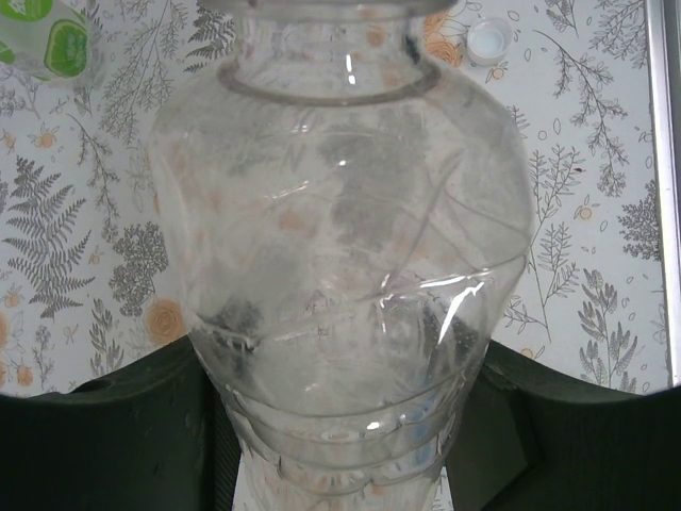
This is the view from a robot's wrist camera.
The depth of pixel column 467, row 428 is 9.7 centimetres.
Looking at pixel column 662, row 44 and pixel column 116, row 270, the camera sits closer to pixel column 662, row 44.
The 3D distance between pixel column 662, row 44 and pixel column 255, row 268 comes to 33.1 centimetres.
Pixel column 521, row 109 lies at roughly 29.7 centimetres from the camera.
Along the camera's viewing axis, pixel column 667, row 227 is 27.7 centimetres out.
From the viewpoint of this photo, pixel column 435, row 226 is 31.5 centimetres away.
